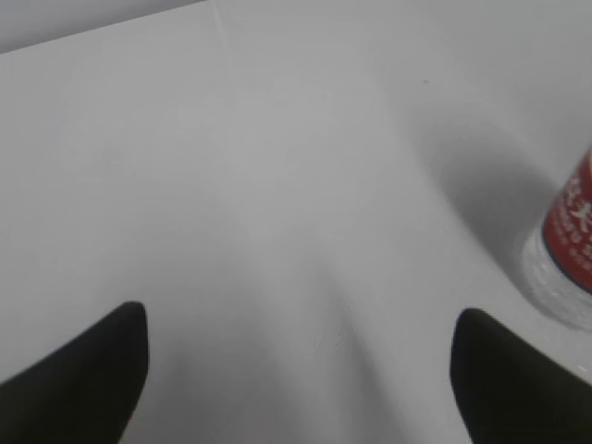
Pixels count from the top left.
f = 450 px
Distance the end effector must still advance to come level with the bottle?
8.2 centimeters.

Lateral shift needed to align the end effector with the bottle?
11.3 centimeters right.

